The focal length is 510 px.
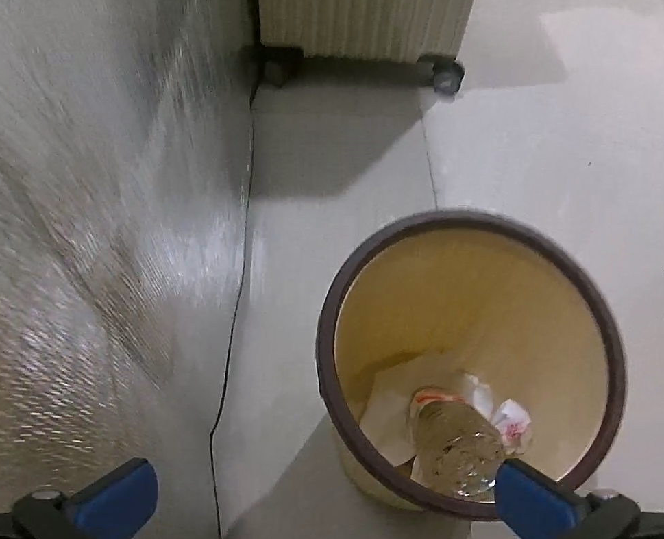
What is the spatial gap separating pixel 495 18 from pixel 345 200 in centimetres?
69.7

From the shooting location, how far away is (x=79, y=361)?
0.662 feet

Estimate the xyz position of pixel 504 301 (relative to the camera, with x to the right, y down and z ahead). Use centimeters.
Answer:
(16.8, 2.8, 47.9)

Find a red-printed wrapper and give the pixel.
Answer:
(512, 420)

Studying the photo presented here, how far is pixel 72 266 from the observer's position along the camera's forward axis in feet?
0.641

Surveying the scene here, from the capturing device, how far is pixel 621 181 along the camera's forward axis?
0.829 meters

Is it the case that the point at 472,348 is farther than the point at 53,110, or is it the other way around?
the point at 472,348

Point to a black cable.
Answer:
[231, 324]

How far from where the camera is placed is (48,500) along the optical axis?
0.084 meters

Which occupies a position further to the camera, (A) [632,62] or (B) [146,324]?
(A) [632,62]

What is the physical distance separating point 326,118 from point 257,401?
487 millimetres

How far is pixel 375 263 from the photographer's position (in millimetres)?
409

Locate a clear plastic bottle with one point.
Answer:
[457,440]

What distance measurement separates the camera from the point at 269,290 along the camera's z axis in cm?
66.9

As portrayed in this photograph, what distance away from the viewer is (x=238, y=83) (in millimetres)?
657

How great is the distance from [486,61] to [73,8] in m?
0.964

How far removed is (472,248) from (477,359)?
188 millimetres

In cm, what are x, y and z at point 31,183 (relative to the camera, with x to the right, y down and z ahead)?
(-10.3, -3.3, 15.4)

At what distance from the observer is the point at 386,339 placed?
1.768 ft

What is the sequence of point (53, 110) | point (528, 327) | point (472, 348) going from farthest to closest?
1. point (472, 348)
2. point (528, 327)
3. point (53, 110)
